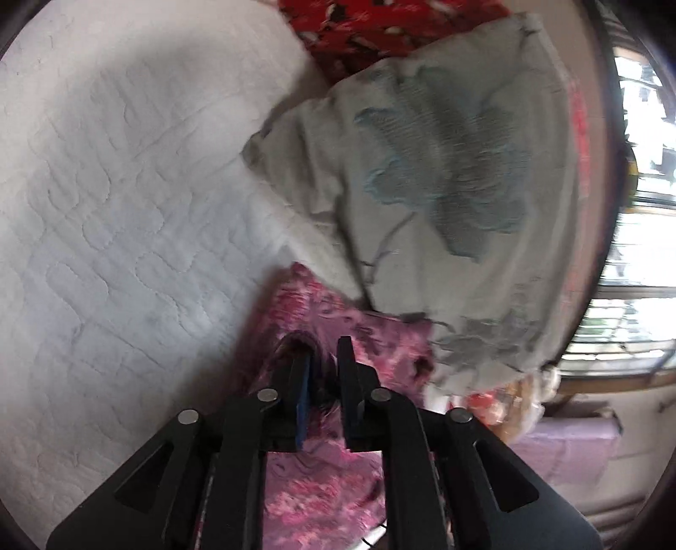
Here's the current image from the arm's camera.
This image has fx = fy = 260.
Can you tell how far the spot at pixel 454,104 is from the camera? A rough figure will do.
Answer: The spot at pixel 454,104 is at a depth of 154 mm.
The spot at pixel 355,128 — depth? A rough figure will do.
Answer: The depth of the spot at pixel 355,128 is 176 mm.
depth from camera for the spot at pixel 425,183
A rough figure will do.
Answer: The depth of the spot at pixel 425,183 is 193 mm.
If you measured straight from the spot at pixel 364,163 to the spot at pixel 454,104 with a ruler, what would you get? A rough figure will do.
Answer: Measured point to point, the spot at pixel 364,163 and the spot at pixel 454,104 are 94 mm apart.
